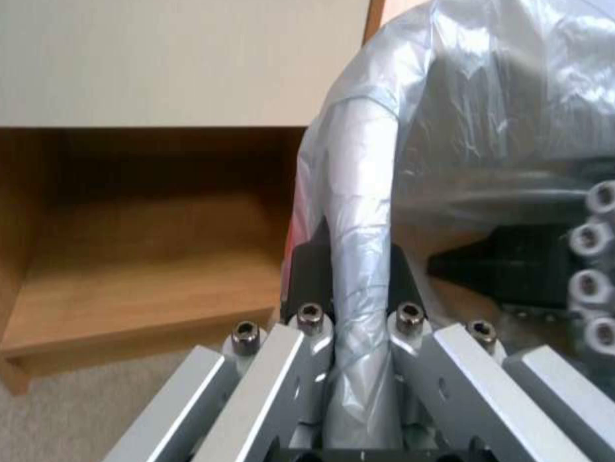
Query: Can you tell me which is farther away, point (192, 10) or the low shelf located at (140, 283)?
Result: low shelf located at (140, 283)
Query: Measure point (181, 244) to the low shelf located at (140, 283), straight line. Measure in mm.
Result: 71
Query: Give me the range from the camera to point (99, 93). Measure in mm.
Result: 242
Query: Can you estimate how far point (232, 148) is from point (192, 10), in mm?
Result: 415
